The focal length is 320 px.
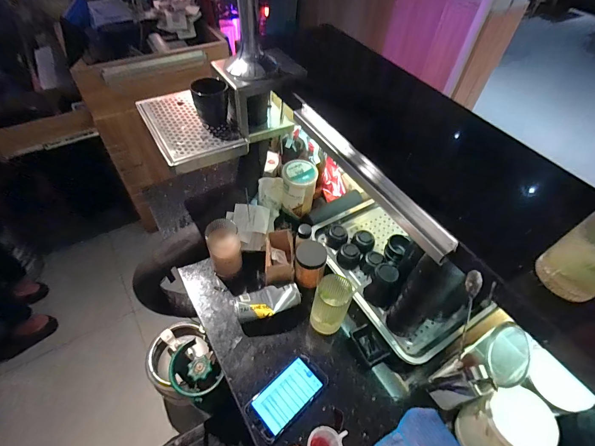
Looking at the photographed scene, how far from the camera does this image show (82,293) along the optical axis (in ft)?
4.545

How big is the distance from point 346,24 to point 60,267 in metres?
2.446

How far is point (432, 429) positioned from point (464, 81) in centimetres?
191.0

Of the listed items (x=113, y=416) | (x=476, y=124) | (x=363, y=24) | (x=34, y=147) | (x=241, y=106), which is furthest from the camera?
(x=363, y=24)

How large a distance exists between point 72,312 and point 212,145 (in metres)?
1.149

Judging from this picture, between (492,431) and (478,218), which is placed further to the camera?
(478,218)

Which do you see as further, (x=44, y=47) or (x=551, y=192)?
(x=44, y=47)

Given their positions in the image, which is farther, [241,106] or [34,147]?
[34,147]

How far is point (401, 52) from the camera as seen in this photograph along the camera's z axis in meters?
2.123

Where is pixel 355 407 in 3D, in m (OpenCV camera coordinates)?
(0.107, 0.342, 0.590)

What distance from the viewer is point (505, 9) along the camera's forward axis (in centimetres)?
162.4

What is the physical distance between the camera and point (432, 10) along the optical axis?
185.9cm

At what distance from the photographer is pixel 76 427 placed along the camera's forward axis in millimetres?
1138

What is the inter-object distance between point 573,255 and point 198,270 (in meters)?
0.670

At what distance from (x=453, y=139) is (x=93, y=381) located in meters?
1.483

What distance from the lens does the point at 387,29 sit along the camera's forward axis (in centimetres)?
217.6

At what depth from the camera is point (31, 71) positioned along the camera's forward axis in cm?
132.1

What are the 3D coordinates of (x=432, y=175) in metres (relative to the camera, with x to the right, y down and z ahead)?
(0.260, -0.091, 0.615)

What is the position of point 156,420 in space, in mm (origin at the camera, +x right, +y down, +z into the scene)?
(-511, 715, 1150)

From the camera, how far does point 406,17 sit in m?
2.033

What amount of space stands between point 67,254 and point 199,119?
121.1 cm

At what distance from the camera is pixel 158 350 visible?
3.563 feet

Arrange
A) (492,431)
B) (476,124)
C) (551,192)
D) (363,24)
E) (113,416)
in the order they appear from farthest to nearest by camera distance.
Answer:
(363,24)
(113,416)
(476,124)
(551,192)
(492,431)
